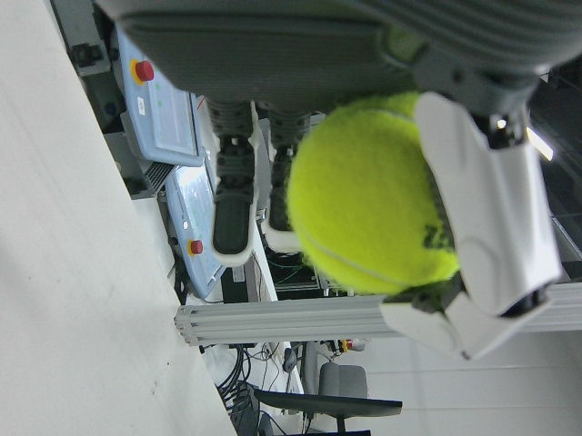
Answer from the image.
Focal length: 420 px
Input: please estimate depth for the ball located at x=373, y=194
In inches, please.
Output: Somewhere near 4.1 in.
Input: From the camera, how far is the surface at x=249, y=154? In inches, please.
Output: Roughly 6.5 in.
Input: Depth reading at the surface at x=478, y=70? In inches, please.
Output: Depth: 2.7 in.
Input: From the camera, how far is the surface at x=111, y=262? In inches, please.
Output: It's roughly 21.0 in from the lens.
Input: If you measured from the camera, would the surface at x=110, y=213 or the surface at x=318, y=131 be closer?
Output: The surface at x=318, y=131 is closer to the camera.
Input: How far is the surface at x=82, y=416 from me, looking through this camera? In inches, please.
Output: I'd say 18.1 in.
Input: Need depth of the surface at x=387, y=273 from the camera. In inches, please.
Output: Approximately 4.2 in.
